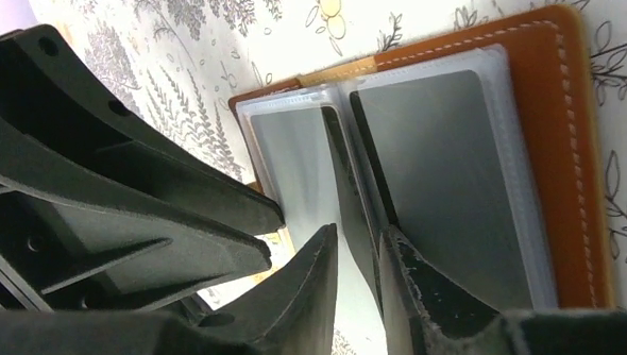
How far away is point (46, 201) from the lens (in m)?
0.166

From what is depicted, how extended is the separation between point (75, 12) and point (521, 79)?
0.415 m

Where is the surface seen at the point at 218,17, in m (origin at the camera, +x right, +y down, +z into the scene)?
(-0.040, -0.068, 0.201)

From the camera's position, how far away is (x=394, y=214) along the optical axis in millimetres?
139

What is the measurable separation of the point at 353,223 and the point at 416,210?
0.032 meters

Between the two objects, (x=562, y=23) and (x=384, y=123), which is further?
(x=384, y=123)

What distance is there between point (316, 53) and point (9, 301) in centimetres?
14.2

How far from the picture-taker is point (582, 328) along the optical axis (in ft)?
0.099

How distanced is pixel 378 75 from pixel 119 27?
0.259 metres

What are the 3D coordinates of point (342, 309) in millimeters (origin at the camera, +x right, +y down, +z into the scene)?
(14, 60, 207)

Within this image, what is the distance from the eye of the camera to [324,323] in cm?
10.6

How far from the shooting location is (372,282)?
0.170 m

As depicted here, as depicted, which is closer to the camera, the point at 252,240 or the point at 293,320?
the point at 293,320

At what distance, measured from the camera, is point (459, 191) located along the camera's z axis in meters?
0.112

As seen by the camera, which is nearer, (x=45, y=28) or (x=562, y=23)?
(x=562, y=23)

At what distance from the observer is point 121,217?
0.165m

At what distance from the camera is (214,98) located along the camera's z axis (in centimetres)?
24.0

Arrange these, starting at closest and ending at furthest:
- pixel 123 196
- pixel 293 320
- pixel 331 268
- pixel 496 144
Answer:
pixel 293 320, pixel 496 144, pixel 331 268, pixel 123 196

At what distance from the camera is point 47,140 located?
188 millimetres

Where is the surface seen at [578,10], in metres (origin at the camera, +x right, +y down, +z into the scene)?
(0.050, -0.032, 0.081)

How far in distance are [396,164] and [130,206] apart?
0.302ft

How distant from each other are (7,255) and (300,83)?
114mm

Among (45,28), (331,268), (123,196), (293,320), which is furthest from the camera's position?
(45,28)
